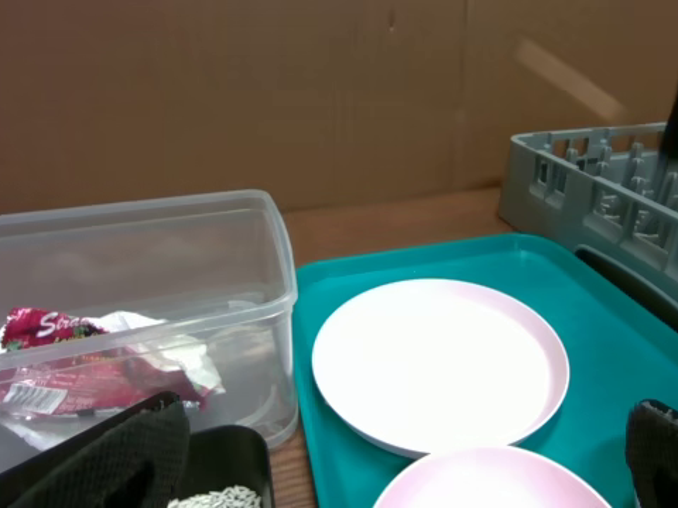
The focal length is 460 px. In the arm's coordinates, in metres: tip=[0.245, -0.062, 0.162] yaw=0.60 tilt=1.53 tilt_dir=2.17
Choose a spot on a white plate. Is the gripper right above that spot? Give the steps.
White plate: at (441, 359)
Where the gripper would land: below the image
Gap right in the image ≈ 0.031 m
Gap up in the image ≈ 0.209 m
Image right, in the arm's axes = (cos(yaw), sin(yaw)) = (cos(0.60), sin(0.60)) = (0.825, 0.565)
Image up, in the arm's axes = (-sin(yaw), cos(yaw)) = (-0.565, 0.825)
Move = gap right · image right + gap up · image up = 0.031 · (0.825, 0.565) + 0.209 · (-0.565, 0.825) = (-0.093, 0.190) m
Target = tip + move = (0.245, -0.062) + (-0.093, 0.190) = (0.152, 0.128) m
Distance to move = √((-0.093)² + 0.190²) = 0.212 m
Lined up (within 0.02 m)? 0.212 ≥ 0.02, so no
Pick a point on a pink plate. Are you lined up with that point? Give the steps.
Pink plate: at (497, 477)
Where the gripper would land: below the image
Gap right in the image ≈ 0.050 m
Gap up in the image ≈ 0.084 m
Image right, in the arm's axes = (cos(yaw), sin(yaw)) = (cos(0.60), sin(0.60)) = (0.825, 0.565)
Image up, in the arm's axes = (-sin(yaw), cos(yaw)) = (-0.565, 0.825)
Move = gap right · image right + gap up · image up = 0.050 · (0.825, 0.565) + 0.084 · (-0.565, 0.825) = (-0.006, 0.098) m
Target = tip + move = (0.245, -0.062) + (-0.006, 0.098) = (0.239, 0.036) m
Distance to move = √((-0.006)² + 0.098²) = 0.098 m
Lined up (within 0.02 m)? 0.098 ≥ 0.02, so no
